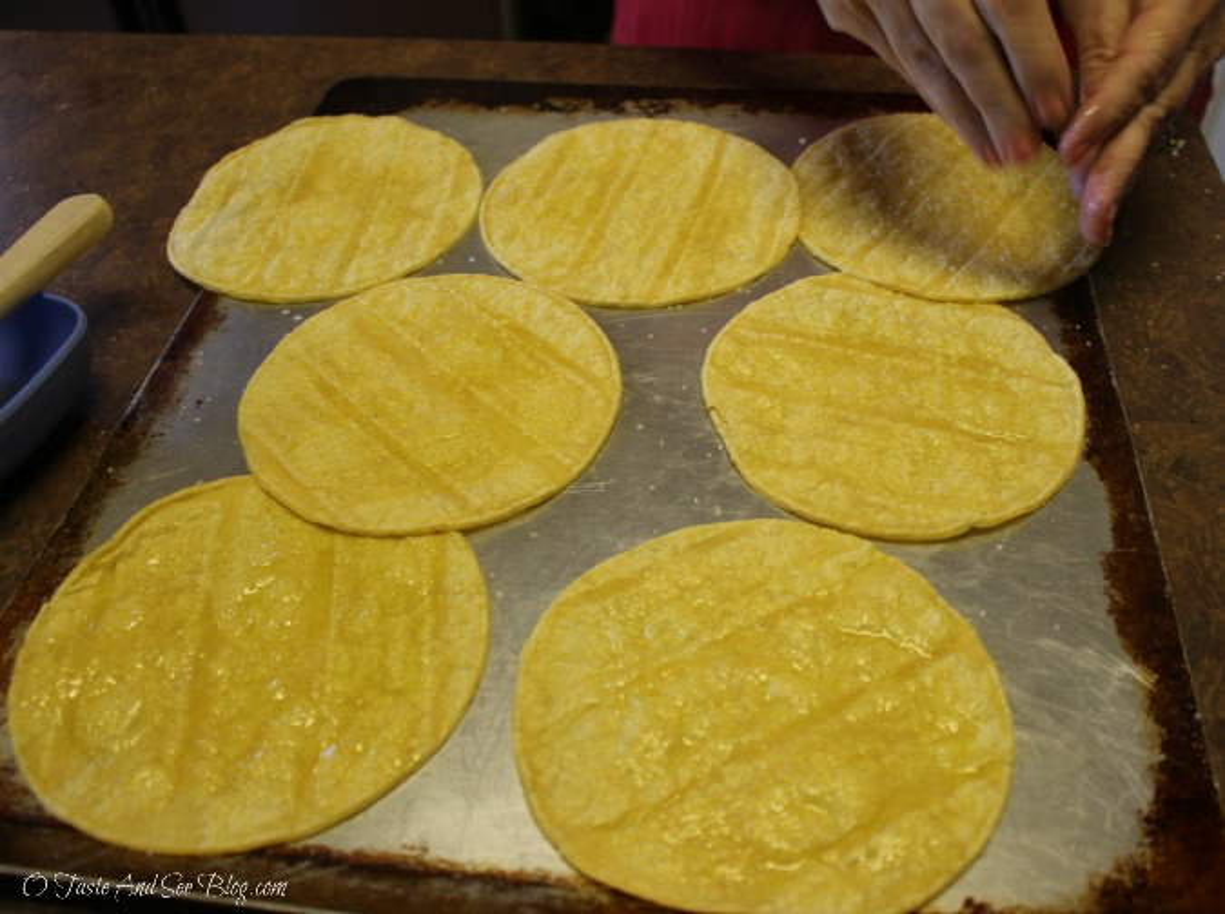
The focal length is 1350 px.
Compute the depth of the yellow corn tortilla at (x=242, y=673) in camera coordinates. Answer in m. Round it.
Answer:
0.40 meters
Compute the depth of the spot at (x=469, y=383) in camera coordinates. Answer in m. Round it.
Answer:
0.47 meters
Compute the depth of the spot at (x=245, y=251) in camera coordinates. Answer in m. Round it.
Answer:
0.53 meters
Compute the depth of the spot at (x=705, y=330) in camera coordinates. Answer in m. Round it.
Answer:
0.49 meters
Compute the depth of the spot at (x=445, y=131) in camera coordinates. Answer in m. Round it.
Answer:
0.59 meters
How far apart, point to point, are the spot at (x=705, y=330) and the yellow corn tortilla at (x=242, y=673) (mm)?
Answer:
203 millimeters
